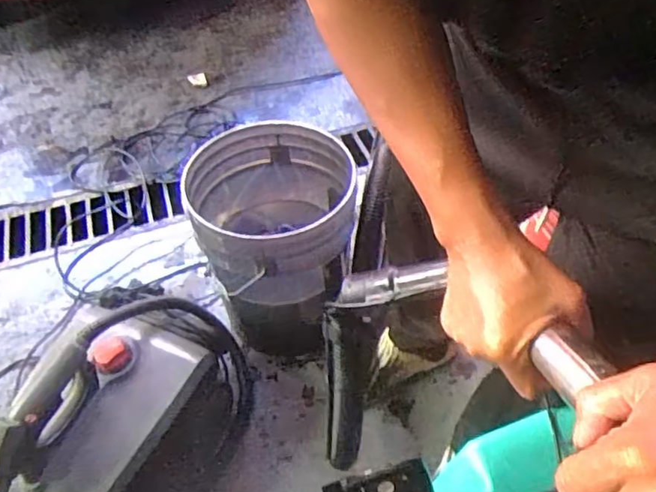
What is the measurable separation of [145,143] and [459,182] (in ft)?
4.700

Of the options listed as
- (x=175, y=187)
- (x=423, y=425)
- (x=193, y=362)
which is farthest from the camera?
(x=175, y=187)

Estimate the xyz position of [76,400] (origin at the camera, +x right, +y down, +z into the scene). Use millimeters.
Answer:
(-388, 240, 905)

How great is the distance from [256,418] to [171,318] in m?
0.260

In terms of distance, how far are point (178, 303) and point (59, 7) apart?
4.864 feet

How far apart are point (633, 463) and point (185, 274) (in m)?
1.231

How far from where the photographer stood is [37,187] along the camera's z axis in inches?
62.62

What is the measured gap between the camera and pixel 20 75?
192.5 centimetres

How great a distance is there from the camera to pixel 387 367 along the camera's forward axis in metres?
1.157

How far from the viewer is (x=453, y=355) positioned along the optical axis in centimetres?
121.8

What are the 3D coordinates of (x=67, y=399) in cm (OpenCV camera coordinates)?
(-39.7, 23.4, 89.2)

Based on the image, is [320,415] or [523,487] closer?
[523,487]

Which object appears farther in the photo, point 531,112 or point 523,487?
point 523,487

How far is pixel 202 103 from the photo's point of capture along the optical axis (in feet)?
6.139

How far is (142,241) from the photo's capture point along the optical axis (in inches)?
58.83

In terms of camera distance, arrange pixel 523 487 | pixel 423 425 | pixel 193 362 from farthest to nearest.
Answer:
pixel 423 425 → pixel 193 362 → pixel 523 487

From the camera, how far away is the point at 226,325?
4.091 feet

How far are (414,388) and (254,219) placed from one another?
0.496 metres

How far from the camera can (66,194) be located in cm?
157.4

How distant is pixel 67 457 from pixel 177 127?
1131 mm

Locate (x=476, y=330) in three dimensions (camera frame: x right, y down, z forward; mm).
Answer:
(113, 64, 443)

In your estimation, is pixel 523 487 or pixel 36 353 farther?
pixel 36 353

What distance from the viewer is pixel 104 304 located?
133.5 centimetres
